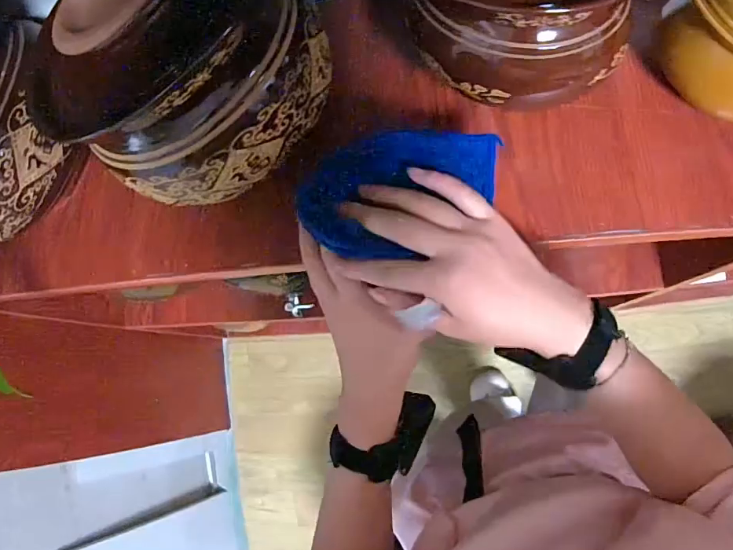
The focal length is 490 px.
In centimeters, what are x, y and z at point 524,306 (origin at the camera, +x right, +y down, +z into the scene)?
(9.4, 1.9, 27.9)

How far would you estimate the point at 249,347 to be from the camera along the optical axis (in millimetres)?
1501

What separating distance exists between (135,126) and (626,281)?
810mm

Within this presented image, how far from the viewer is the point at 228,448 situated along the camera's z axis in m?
1.549

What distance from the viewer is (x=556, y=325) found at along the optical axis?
0.279 metres

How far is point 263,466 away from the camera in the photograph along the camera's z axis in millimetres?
1515

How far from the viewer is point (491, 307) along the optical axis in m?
0.282

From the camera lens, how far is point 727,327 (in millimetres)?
1140

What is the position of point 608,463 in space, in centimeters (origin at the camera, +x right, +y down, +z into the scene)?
(23.5, 18.9, 40.9)

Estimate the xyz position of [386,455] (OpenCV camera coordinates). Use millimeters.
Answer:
(15, 154, 393)

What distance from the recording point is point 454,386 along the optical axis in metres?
1.326

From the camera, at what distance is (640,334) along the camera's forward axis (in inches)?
48.93

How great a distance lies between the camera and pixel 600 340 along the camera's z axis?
0.279m
